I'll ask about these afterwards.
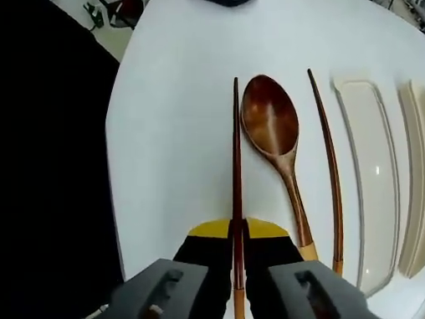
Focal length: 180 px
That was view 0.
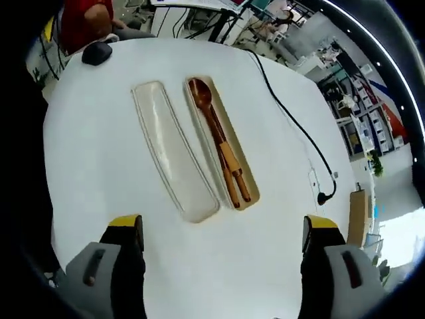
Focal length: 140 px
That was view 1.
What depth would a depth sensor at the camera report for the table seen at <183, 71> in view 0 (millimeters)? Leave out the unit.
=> 143
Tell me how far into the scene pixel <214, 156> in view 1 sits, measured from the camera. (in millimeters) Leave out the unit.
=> 212
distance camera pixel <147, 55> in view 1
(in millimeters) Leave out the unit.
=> 222
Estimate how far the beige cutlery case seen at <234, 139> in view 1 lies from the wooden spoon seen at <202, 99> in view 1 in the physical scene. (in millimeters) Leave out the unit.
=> 87
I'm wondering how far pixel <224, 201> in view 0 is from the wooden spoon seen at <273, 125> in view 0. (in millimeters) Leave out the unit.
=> 66
